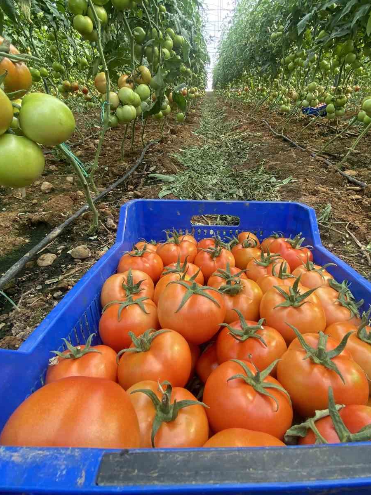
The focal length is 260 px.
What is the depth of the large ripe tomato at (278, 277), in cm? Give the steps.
Edges: (258, 284), (287, 265)
Physical span ≈ 4.7 cm
Apparent span = √((287 - 258)² + (284 - 265)²) = 35 px
Depth = focal length · physical span / apparent span = 260 · 4.7 / 35 = 34.9 cm
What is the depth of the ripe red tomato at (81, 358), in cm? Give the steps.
Edges: (49, 359), (117, 359)
Physical span ≈ 6.5 cm
Apparent span = 117 - 49 = 68 px
Depth = focal length · physical span / apparent span = 260 · 6.5 / 68 = 24.9 cm
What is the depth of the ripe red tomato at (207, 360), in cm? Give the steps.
Edges: (212, 342), (204, 383)
Physical span ≈ 5.0 cm
Apparent span = √((212 - 204)² + (383 - 342)²) = 42 px
Depth = focal length · physical span / apparent span = 260 · 5.0 / 42 = 31.0 cm
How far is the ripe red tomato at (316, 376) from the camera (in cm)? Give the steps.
Edges: (276, 376), (366, 376)
Physical span ≈ 7.8 cm
Apparent span = 366 - 276 = 90 px
Depth = focal length · physical span / apparent span = 260 · 7.8 / 90 = 22.5 cm
